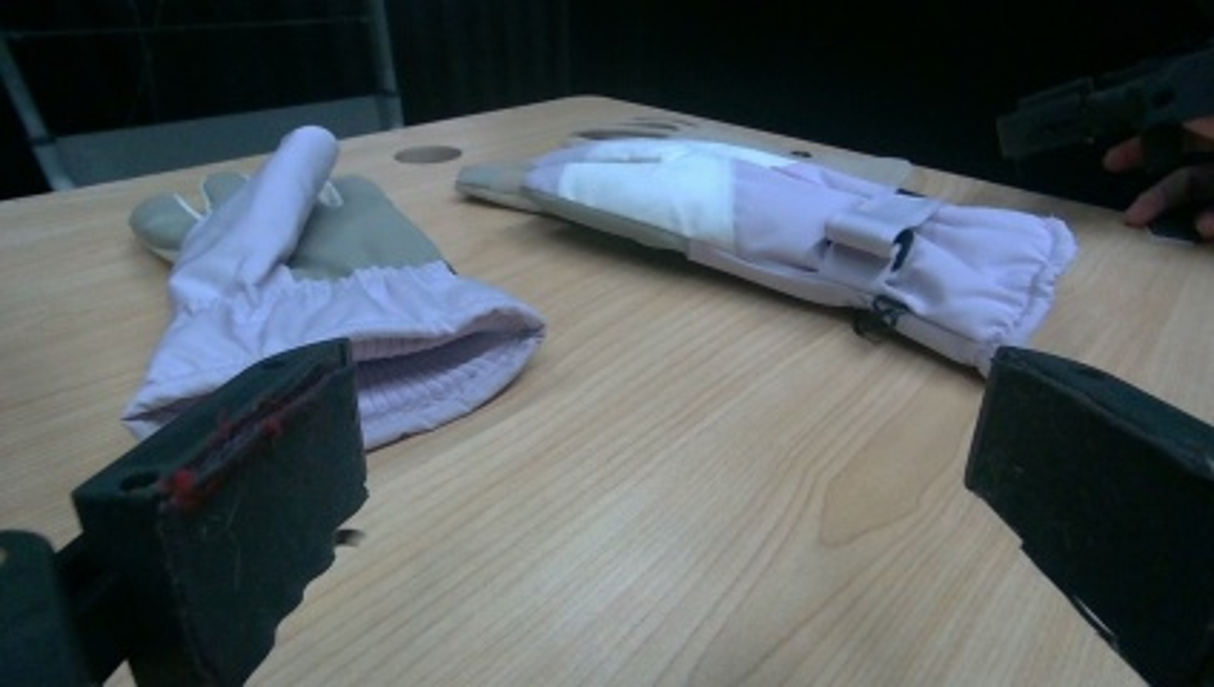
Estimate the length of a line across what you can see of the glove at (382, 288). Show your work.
Actual size ≈ 11.8 cm
Opposite edges: (170, 280), (505, 294)
Size in the image = √((505 - 170)² + (294 - 280)²) = 335 px
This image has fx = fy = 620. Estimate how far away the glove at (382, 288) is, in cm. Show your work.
Distance from the camera = focal length × actual size / size in the image = 620 × 11.8 / 335 = 21.8 cm
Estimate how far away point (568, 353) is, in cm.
24.0
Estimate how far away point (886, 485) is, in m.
0.183
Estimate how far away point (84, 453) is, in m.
0.189
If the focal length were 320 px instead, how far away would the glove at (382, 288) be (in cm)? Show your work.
Distance from the camera = focal length × actual size / size in the image = 320 × 11.8 / 335 = 11.3 cm
